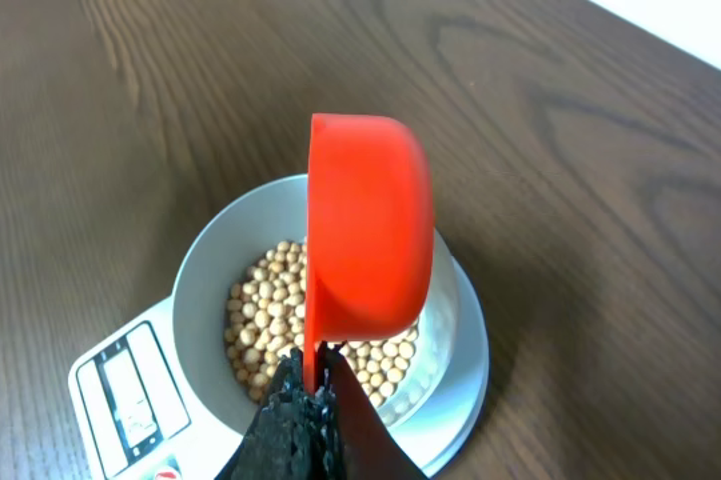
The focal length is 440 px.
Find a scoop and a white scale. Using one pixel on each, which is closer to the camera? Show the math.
Scoop: pixel (371, 222), depth ~ 9.0 cm
White scale: pixel (154, 438), depth ~ 22.7 cm
Depths: 9.0 < 22.7
Closer to the camera: scoop
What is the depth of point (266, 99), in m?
0.355
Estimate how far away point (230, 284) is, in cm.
21.8
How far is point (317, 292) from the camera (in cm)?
9.0
